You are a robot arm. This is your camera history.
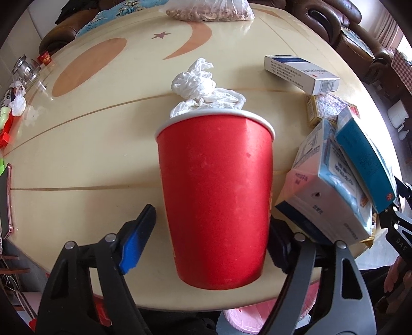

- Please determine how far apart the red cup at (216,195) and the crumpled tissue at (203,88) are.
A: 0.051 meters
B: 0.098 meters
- B: 0.098 meters
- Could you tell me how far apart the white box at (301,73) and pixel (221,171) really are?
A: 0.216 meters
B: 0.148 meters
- B: 0.148 meters
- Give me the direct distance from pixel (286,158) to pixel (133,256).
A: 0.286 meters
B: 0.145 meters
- B: 0.145 meters
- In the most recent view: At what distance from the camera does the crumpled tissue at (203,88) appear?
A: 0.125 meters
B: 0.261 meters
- A: 0.125 meters
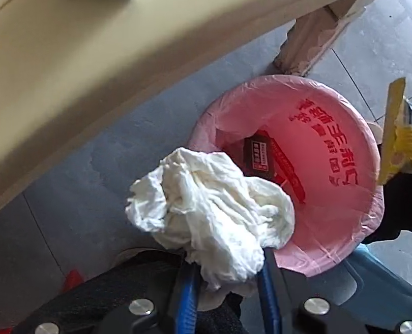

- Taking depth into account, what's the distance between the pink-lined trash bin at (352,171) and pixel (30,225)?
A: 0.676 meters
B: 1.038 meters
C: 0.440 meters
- A: 0.676 meters
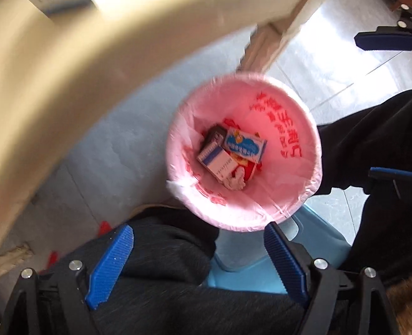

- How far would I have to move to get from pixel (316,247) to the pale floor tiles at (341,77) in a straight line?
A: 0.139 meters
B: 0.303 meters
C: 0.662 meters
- C: 0.662 meters
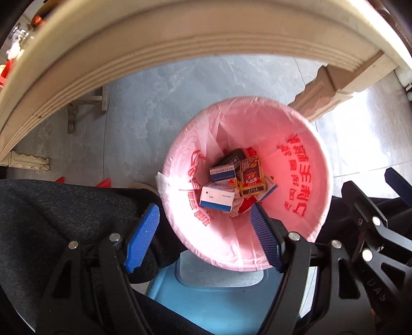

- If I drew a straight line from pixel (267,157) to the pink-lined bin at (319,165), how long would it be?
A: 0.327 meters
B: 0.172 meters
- B: 0.172 meters
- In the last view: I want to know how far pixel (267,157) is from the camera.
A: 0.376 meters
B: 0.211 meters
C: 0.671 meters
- A: 0.376 meters
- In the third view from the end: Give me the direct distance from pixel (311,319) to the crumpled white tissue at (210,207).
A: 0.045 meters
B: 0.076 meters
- A: 0.045 meters
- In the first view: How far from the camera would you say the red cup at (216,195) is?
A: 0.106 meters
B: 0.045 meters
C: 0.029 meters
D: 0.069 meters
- D: 0.069 meters
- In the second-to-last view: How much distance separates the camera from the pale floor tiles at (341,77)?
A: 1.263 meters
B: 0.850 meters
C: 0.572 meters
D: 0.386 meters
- C: 0.572 meters
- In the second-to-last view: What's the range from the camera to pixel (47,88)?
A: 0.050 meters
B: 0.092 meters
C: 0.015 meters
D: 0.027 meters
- B: 0.092 meters
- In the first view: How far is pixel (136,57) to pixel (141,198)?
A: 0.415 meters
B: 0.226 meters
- B: 0.226 meters
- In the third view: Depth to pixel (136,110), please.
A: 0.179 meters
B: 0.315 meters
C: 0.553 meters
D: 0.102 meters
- C: 0.553 meters
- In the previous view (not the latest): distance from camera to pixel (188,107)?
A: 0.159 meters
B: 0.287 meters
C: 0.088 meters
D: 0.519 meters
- B: 0.287 meters
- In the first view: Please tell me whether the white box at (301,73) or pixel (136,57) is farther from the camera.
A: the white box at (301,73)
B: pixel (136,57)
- B: pixel (136,57)
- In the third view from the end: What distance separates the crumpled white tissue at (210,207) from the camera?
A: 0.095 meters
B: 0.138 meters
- A: 0.095 meters
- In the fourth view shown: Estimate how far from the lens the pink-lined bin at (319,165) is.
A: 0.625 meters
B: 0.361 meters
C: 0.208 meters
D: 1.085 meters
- C: 0.208 meters
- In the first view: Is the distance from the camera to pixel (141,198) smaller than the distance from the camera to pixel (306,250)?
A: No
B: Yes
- A: No
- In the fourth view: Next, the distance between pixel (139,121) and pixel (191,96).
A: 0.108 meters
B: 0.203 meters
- B: 0.203 meters
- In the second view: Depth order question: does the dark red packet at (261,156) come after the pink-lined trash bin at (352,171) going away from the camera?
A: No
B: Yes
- B: Yes
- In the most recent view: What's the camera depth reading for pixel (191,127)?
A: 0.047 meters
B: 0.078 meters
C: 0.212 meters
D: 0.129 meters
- C: 0.212 meters
